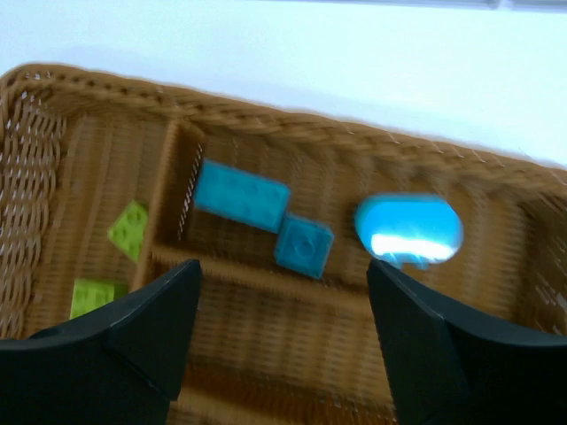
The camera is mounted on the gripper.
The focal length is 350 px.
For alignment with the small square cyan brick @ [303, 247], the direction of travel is right.
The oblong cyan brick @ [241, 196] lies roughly 11 cm from the fingertips.
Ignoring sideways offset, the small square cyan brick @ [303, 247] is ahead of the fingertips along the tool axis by 6 cm.
